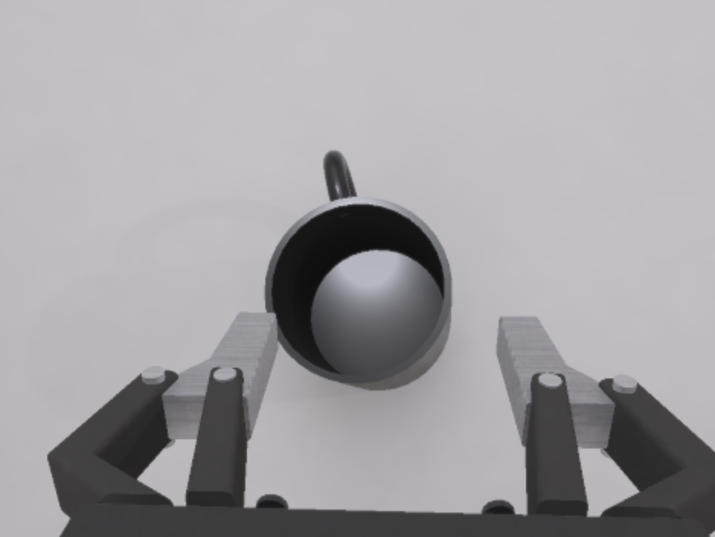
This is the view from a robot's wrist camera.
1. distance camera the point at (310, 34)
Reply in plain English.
The point at (310, 34) has a depth from the camera of 38.1 cm.
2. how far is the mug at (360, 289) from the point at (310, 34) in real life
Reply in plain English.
The estimated distance from the mug at (360, 289) to the point at (310, 34) is 16.1 cm.
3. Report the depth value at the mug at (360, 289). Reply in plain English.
From the look of it, the mug at (360, 289) is 33.8 cm from the camera.
